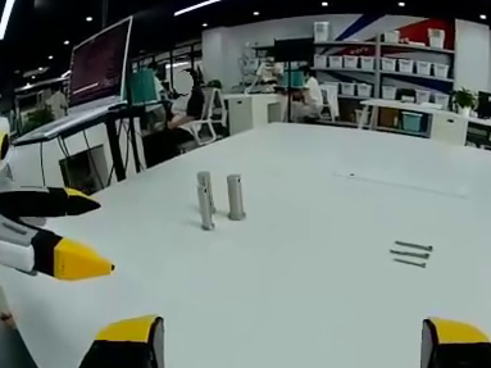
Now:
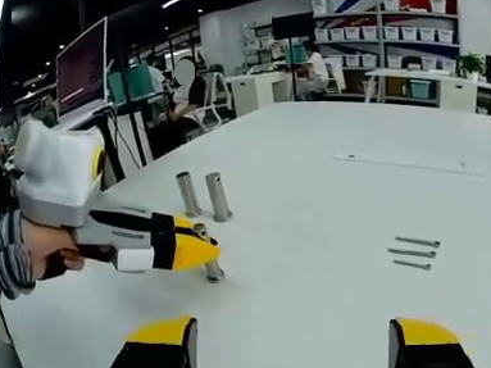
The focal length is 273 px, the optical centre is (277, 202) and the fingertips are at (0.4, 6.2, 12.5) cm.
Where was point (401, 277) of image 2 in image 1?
[401, 276]
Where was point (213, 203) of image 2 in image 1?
[230, 202]
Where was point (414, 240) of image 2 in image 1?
[411, 244]
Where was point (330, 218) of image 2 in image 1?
[335, 224]
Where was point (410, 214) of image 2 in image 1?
[407, 226]
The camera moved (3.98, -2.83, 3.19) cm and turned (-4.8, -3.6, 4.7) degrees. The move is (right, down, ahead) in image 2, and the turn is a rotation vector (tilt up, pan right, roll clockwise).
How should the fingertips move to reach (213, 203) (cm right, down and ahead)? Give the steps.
Match in image 1: (230, 202)
Lens distortion: small
With the camera's turn undone = (230, 202) rotated by (4.8, 3.6, -4.7) degrees = (247, 182)
Shift in x = 247 - 213 = 34 px
Pixels from centre = 247 - 277 = -30 px
Depth = (focal length · move right - pixels from centre · move ahead) / shift = (273 · 3.98 - (-30) · 3.19) / 34 = (1086.54 - (-95.7)) / 34 = 1182.24 / 34 = 34.8 cm
Right of the camera ≈ -8.4 cm
Down from the camera ≈ 0.1 cm
Offset = (right, down, depth) - fingertips = (-8.4, 0.1, 34.8) - (0.4, 6.2, 12.5) = (-8.8, -6.1, 22.3) cm
Between the fingers? no
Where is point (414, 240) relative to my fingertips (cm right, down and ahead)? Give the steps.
Match in image 1: (411, 244)
Lens distortion: noticeable, but triangulation still works here
With the camera's turn undone = (411, 244) rotated by (4.8, 3.6, -4.7) degrees = (434, 210)
Shift in y = 210 - 240 = -30 px
Pixels from centre = 210 - 202 = 8 px
Depth = (focal length · move down - pixels from centre · move ahead) / shift = (273 · (-2.83) - 8 · 3.19) / (-30) = (-772.59 - 25.52) / (-30) = -798.11 / (-30) = 26.6 cm
Right of the camera ≈ 14.7 cm
Down from the camera ≈ 4.1 cm
Offset = (right, down, depth) - fingertips = (14.7, 4.1, 26.6) - (0.4, 6.2, 12.5) = (14.3, -2.1, 14.1) cm
Between the fingers? no
